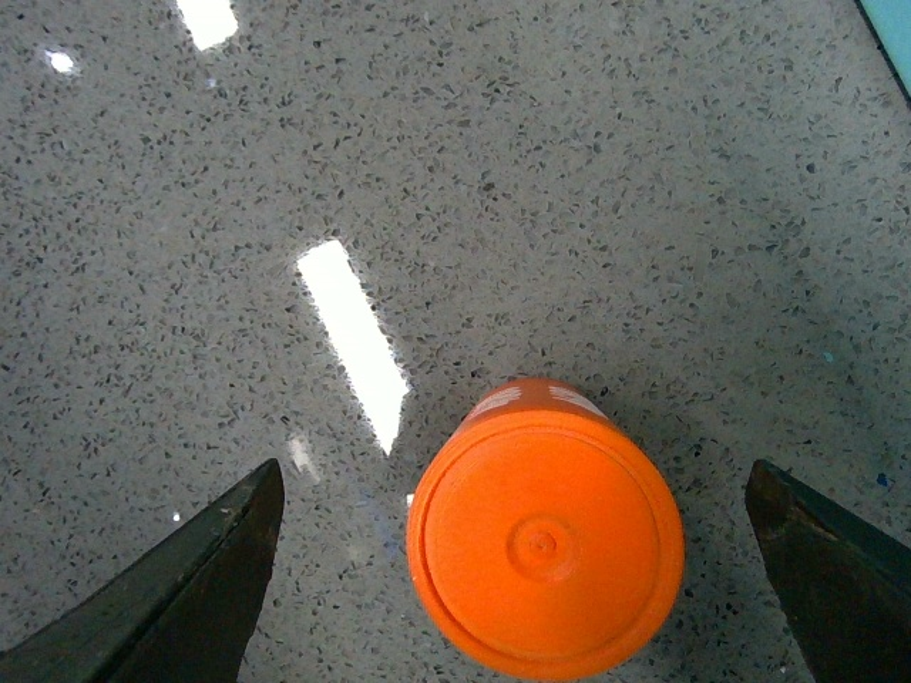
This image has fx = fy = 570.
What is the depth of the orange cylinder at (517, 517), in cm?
9.0
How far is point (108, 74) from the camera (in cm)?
18.3
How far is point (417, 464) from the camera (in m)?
0.17
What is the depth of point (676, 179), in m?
0.16
